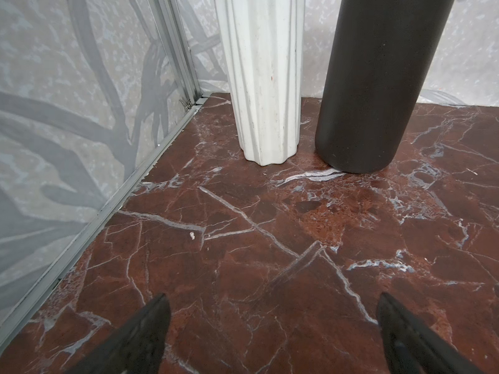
To get the black cylindrical vase @ 387,36 out of the picture by the shortest sideways route, do I slide it right or left? right
Is the black cylindrical vase @ 387,36 lost if only the left half of the frame is kept? yes
